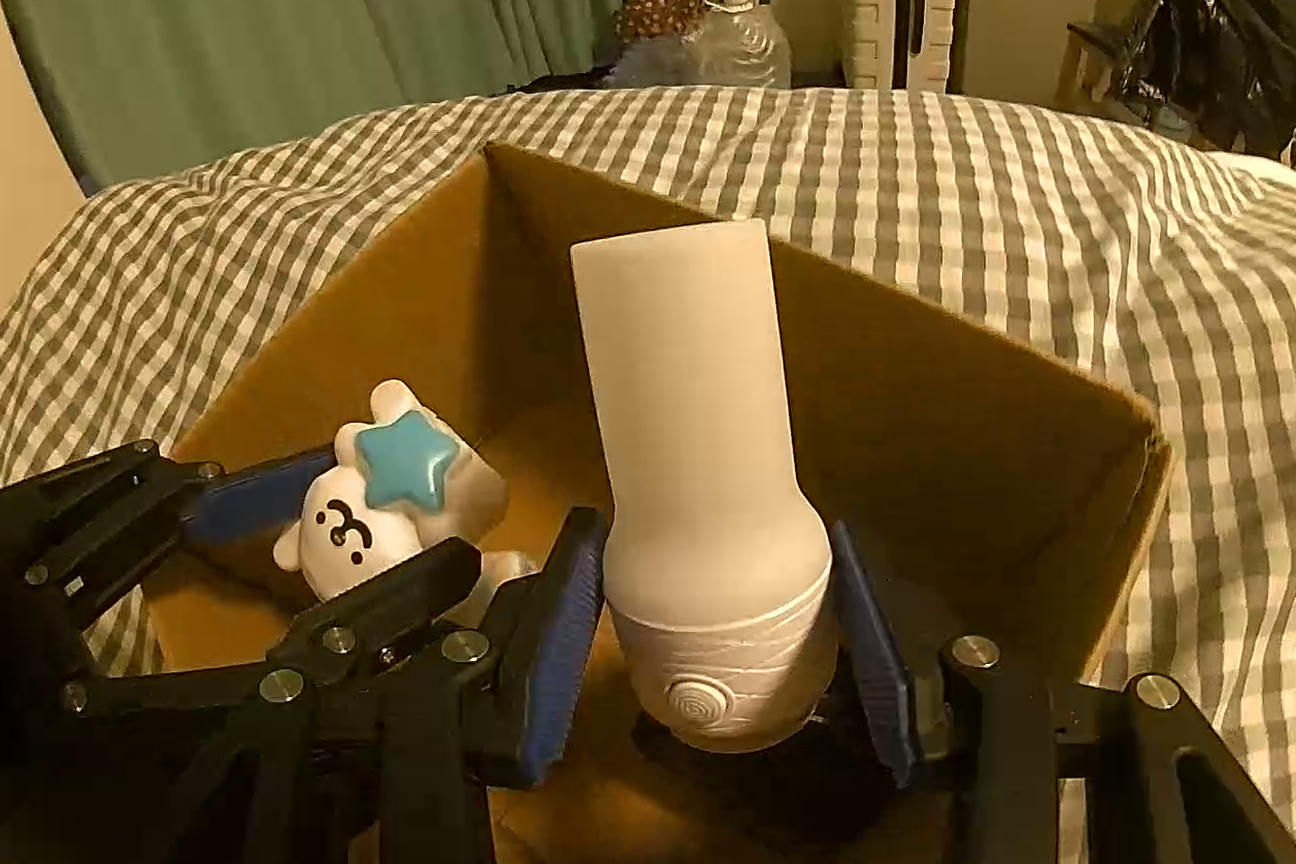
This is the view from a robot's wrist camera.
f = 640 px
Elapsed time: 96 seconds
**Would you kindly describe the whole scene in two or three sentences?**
An open brown cardboard box sits on a checked fabric, and black grippers with blue pads reach in from the bottom of the view. One pair of jaws is around a smooth white object with a rounded, textured end, while another is near a small white animal figure with a blue star. A green curtain and some household items are visible in the background.

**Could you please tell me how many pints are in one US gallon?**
There are 8 US pints in one US gallon.

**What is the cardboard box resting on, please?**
It is resting on a checked cloth that looks like bedding.

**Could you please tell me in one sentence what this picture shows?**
Black gripper jaws with blue pads are around a white, bottle-shaped object over an open cardboard box, with a white animal figure holding a blue star nearby.

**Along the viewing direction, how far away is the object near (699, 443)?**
I'd estimate 9.2cm.

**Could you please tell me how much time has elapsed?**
96 seconds.

